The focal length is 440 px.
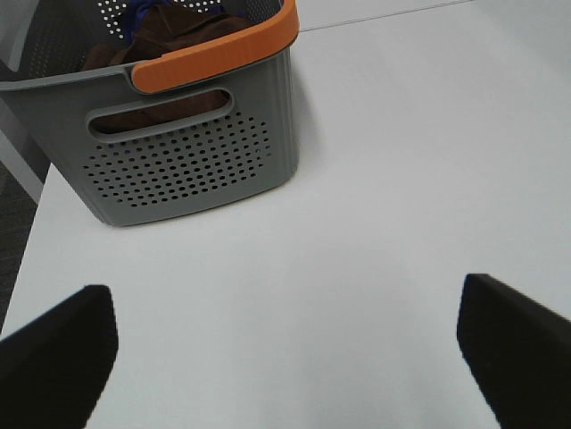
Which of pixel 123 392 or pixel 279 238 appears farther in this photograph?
pixel 279 238

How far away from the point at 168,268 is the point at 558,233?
1.218ft

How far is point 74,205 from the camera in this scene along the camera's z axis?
50.8cm

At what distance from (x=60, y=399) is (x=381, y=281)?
33.7 cm

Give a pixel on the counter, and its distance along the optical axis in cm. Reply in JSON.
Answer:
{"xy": [356, 180], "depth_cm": 48.5}

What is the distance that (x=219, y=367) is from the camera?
0.365 metres

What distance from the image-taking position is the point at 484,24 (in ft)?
2.167

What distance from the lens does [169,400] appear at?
352 millimetres

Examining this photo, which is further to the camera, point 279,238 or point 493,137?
point 493,137

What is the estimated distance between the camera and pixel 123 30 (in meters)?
0.647

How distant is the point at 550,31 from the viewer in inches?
24.79

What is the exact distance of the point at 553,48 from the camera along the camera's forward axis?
602 millimetres

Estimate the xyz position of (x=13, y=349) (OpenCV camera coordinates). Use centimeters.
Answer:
(-5.1, 2.9, 8.4)

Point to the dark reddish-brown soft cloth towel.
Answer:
(174, 40)

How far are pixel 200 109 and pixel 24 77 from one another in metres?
0.177

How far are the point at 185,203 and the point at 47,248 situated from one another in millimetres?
156

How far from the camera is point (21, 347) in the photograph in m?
0.085

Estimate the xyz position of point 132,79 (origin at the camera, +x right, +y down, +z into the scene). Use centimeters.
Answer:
(-11.2, -8.5, 32.7)

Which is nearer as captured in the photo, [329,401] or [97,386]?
[97,386]
